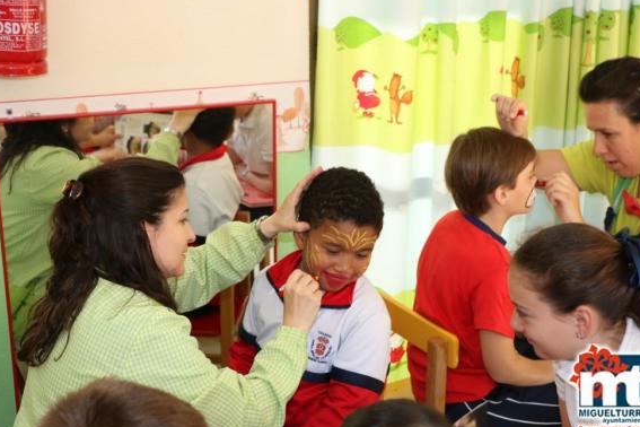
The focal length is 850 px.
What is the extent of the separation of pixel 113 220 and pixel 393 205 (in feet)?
3.69

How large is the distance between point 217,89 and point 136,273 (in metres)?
0.76

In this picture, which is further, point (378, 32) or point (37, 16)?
point (378, 32)

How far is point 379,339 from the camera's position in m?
1.62

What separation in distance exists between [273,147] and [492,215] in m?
0.60

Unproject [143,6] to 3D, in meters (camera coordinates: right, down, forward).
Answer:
(-0.40, -0.47, 1.93)

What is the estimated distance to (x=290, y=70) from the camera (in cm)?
215

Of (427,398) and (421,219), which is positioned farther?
(421,219)

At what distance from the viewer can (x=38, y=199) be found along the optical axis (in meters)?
1.83

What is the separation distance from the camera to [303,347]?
1.45 meters

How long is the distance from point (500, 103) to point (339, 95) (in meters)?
0.42

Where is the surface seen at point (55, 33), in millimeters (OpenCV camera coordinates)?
(-568, -387, 1830)

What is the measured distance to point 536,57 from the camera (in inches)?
100

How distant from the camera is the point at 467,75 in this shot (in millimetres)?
2407

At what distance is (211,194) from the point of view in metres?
2.03

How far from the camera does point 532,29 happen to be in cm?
251

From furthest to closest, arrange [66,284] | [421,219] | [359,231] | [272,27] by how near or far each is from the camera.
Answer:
[421,219], [272,27], [359,231], [66,284]

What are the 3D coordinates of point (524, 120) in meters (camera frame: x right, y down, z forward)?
(0.49, -0.22, 2.03)

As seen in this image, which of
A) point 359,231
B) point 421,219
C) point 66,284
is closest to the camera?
point 66,284

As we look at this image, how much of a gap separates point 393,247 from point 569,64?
32.9 inches

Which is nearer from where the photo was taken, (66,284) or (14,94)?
(66,284)

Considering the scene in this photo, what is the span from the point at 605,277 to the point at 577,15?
146 cm

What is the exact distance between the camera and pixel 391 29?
7.36 feet
